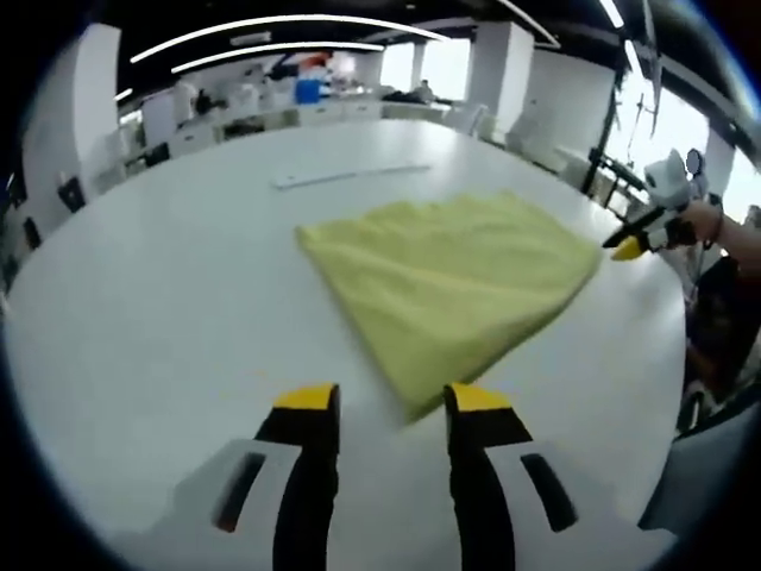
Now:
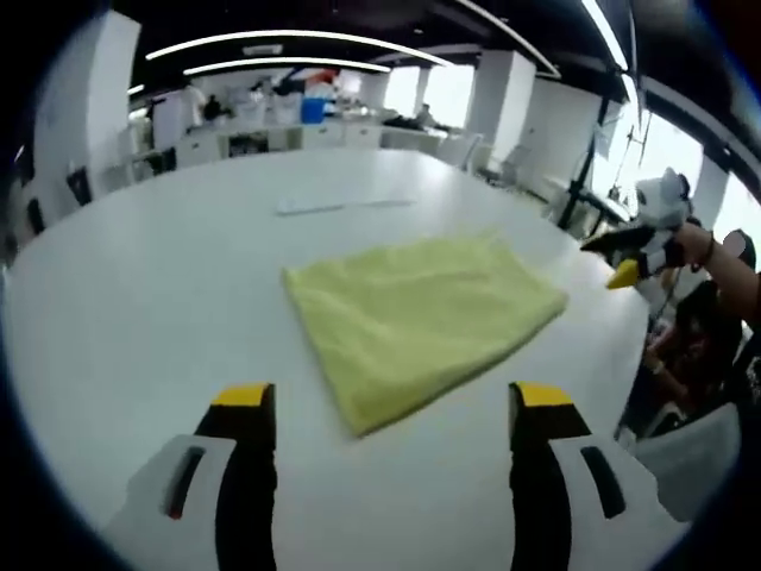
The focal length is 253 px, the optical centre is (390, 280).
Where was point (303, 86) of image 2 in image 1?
[296, 70]
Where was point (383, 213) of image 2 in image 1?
[399, 179]
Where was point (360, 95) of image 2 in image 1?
[356, 75]
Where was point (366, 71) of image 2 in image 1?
[360, 51]
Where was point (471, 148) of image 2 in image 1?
[476, 118]
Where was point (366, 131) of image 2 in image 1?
[365, 107]
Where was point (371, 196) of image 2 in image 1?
[382, 163]
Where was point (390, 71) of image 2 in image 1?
[384, 50]
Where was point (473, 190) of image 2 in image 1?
[487, 154]
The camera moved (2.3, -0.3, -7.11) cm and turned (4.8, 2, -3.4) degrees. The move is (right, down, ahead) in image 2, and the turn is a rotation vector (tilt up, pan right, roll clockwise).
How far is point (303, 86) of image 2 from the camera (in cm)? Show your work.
Same point in image 1: (296, 70)
Lens distortion: too large to triangulate
Depth by eye ≈ 424.4 cm
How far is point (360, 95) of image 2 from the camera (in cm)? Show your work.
Same point in image 1: (356, 75)
Lens distortion: too large to triangulate
Depth by eye ≈ 479.8 cm
